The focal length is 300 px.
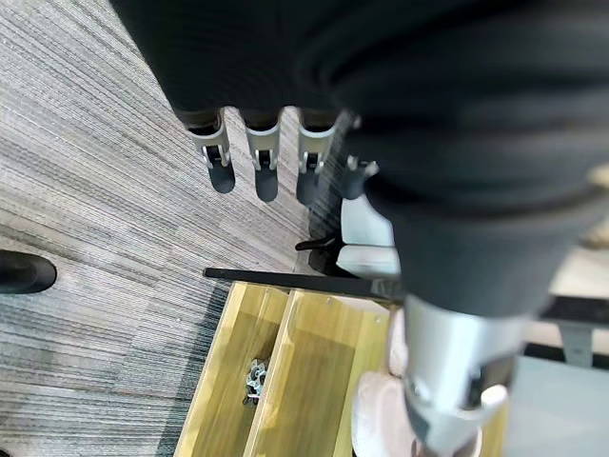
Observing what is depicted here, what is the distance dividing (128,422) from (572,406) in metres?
0.749

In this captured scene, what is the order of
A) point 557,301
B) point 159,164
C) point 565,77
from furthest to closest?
point 159,164
point 557,301
point 565,77

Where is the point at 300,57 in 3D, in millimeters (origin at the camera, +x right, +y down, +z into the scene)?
(-2, -36, 56)

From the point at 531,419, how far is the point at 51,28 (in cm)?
98.1

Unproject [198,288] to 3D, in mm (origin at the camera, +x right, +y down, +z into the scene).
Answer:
(-252, 95, 663)

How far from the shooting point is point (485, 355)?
6.3cm

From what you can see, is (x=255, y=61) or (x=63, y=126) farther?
(x=63, y=126)

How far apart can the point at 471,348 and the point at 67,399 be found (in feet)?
2.252

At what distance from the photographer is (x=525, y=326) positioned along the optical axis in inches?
2.52

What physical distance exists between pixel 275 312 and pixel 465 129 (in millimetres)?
663

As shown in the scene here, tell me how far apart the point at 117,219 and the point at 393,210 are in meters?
0.629

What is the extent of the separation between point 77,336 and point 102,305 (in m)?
0.063

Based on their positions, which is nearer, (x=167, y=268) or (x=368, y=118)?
(x=368, y=118)

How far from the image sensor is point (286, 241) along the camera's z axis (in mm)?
835

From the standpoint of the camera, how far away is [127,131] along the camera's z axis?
0.566 metres

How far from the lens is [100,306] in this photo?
0.543 metres

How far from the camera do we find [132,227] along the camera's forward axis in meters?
0.576

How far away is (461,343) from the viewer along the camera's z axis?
6.3 centimetres

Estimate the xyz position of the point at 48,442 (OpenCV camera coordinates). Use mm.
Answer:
(-446, 334, 493)

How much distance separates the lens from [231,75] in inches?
2.65

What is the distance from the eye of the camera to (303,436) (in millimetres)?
484

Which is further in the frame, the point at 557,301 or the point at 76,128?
the point at 76,128

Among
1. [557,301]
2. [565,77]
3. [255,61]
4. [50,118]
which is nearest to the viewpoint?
[565,77]
